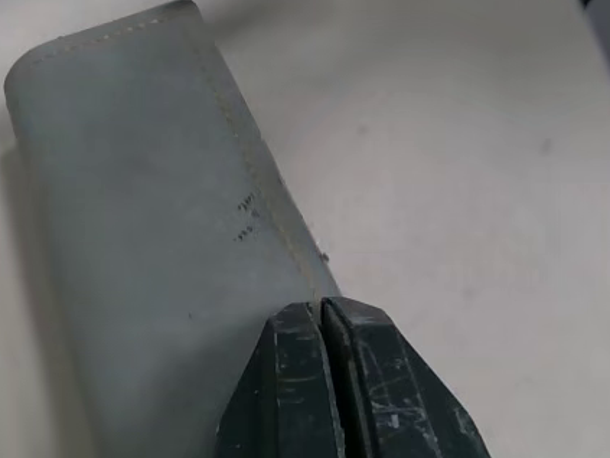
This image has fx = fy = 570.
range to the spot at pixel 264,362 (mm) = 75
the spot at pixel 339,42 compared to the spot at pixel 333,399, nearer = spot at pixel 333,399
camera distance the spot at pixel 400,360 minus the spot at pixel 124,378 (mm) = -28
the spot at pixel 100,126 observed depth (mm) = 128
